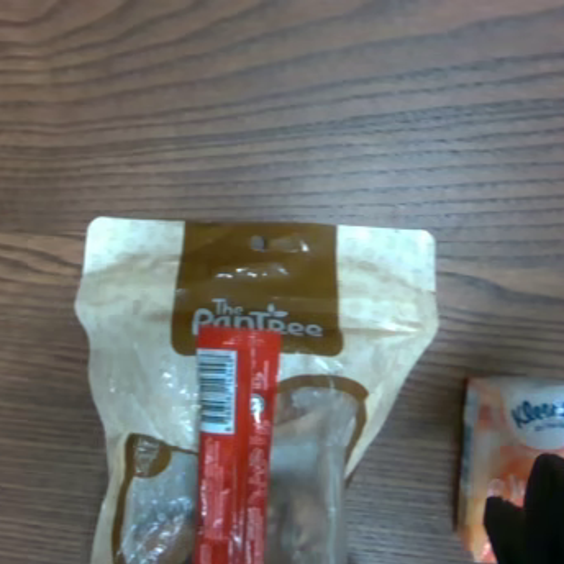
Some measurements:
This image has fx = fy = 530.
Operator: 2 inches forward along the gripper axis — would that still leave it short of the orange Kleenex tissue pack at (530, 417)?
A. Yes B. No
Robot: A
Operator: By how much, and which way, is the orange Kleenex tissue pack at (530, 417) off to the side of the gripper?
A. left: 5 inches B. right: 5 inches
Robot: B
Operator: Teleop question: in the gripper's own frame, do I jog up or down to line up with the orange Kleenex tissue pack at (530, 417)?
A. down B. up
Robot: A
